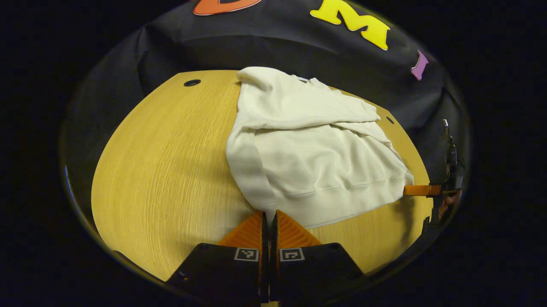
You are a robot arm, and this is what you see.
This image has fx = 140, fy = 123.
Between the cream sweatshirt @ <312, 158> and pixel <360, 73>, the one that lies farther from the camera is pixel <360, 73>.
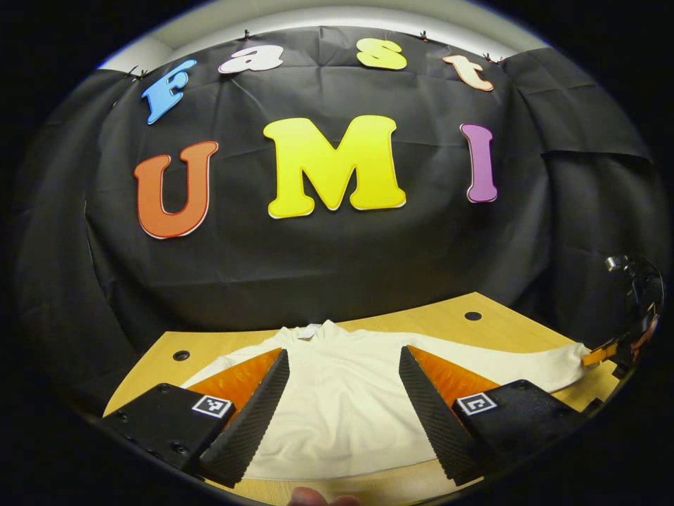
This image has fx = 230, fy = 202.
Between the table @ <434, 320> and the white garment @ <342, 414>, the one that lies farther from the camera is the table.
